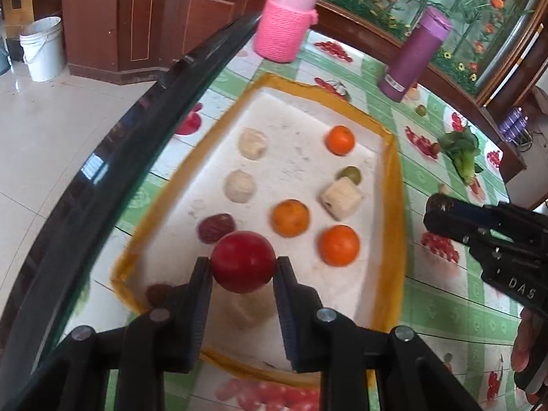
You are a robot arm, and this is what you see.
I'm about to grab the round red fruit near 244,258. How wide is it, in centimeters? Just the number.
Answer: 2.8
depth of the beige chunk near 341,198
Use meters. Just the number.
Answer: 0.225
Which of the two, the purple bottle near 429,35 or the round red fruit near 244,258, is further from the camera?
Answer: purple bottle
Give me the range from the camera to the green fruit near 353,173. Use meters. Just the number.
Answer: 0.258
